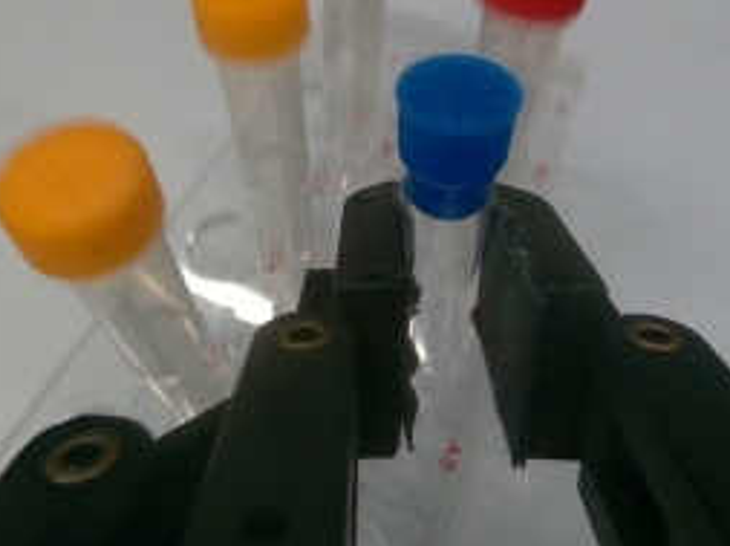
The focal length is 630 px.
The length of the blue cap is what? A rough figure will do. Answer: 2 centimeters.
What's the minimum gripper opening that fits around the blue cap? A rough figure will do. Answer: 1 centimeter.
